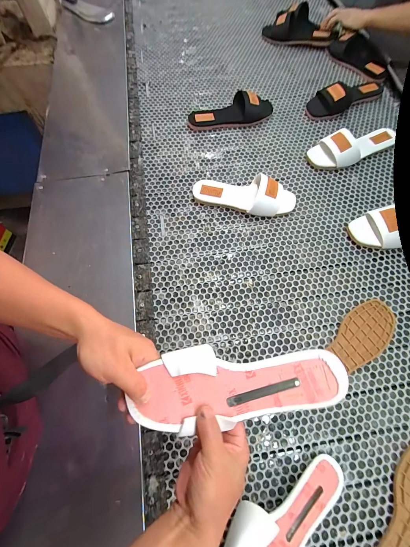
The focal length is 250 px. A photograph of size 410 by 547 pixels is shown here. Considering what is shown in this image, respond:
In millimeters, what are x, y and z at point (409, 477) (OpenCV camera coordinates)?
(339, 339, 408)

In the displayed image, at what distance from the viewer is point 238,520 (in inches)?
13.94

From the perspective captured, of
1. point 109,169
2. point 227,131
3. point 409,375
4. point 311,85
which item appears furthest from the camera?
point 311,85

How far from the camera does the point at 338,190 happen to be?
65.0 centimetres

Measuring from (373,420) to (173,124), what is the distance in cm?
86.8

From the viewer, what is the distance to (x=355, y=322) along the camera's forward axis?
1.654ft

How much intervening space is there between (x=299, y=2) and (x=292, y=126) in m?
0.62

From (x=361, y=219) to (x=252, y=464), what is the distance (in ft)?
1.88

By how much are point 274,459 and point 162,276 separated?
0.40 metres

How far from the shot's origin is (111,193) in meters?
0.61

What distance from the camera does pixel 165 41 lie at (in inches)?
36.09

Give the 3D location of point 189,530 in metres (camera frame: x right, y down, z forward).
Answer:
(-0.015, 0.260, 0.249)

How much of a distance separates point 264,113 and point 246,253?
18.79 inches

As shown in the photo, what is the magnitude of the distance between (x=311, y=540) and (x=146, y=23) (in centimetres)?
159.2

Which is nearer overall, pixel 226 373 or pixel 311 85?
pixel 226 373

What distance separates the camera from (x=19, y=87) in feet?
2.93

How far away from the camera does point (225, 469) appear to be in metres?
0.26

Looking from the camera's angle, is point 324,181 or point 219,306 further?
point 324,181

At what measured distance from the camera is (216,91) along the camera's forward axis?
31.84 inches

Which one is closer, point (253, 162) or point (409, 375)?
point (409, 375)

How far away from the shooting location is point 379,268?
1.838 feet

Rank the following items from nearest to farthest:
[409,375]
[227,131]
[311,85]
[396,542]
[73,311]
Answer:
1. [73,311]
2. [396,542]
3. [409,375]
4. [227,131]
5. [311,85]

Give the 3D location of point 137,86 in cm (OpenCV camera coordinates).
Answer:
(-22.0, -61.2, 80.6)
